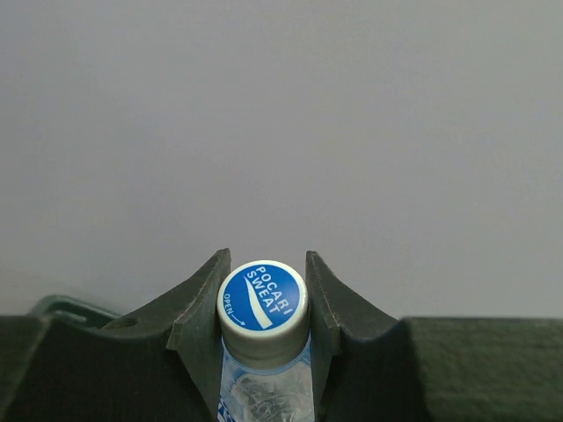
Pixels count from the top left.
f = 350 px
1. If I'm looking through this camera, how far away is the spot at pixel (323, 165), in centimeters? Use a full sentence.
Seen from the camera, the spot at pixel (323, 165) lies at a depth of 42.1 centimeters.
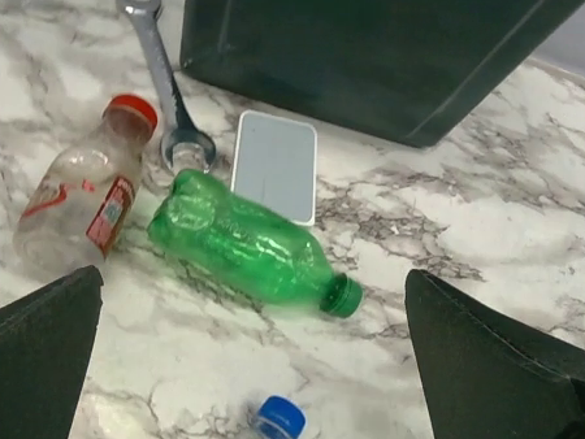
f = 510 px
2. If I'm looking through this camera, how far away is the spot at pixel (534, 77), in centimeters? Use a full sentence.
Seen from the camera, the spot at pixel (534, 77) lies at a depth of 63.0 centimeters.
